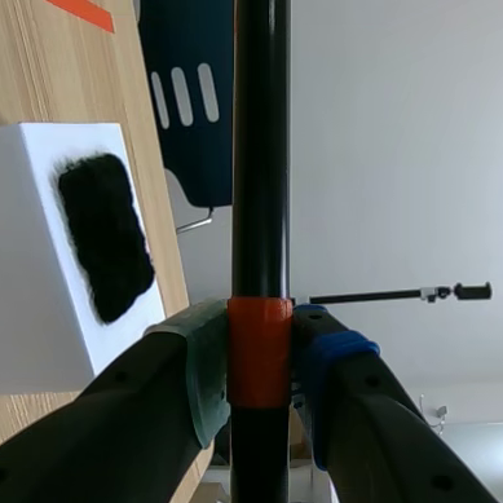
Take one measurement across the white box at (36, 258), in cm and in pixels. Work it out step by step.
Physical size ≈ 15.1 cm
Endpoints: (5, 126), (67, 390)
Apparent size = √((67 − 5)² + (390 − 126)²) = 271 px
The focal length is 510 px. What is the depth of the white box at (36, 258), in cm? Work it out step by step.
Distance = focal length × physical size / apparent size = 510 × 15.1 / 271 = 28.4 cm
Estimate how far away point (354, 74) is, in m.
1.389
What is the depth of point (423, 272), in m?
1.974
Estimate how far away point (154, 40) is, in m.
0.972
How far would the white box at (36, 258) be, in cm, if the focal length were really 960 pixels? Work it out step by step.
Distance = focal length × physical size / apparent size = 960 × 15.1 / 271 = 53.5 cm
